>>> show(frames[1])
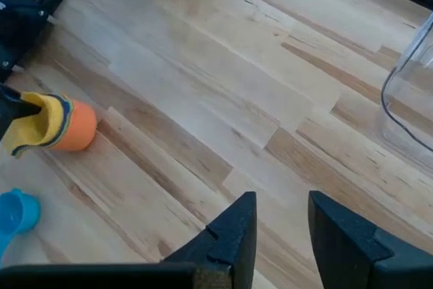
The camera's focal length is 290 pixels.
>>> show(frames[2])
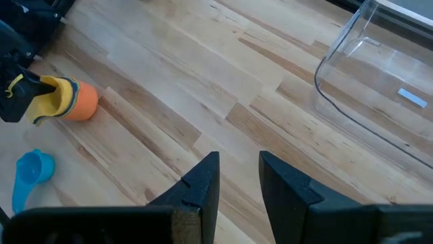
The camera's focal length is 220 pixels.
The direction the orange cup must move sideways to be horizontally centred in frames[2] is right.
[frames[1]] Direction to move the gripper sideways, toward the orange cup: left.
